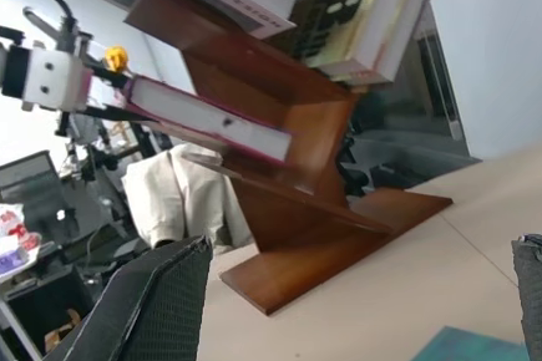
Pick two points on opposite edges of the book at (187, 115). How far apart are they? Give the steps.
Physical span ≈ 16.5 cm
Endpoints: (124, 93), (287, 151)
Span in the image = √((287 - 124)² + (151 - 93)²) = 173 px
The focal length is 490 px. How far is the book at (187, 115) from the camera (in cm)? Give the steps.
Distance = focal length × physical span / span in the image = 490 × 16.5 / 173 = 46.7 cm
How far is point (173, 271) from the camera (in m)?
0.08
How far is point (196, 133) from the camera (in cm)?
46.5
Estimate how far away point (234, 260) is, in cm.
76.5
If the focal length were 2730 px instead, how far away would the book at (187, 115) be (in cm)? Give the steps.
Distance = focal length × physical span / span in the image = 2730 × 16.5 / 173 = 260.4 cm
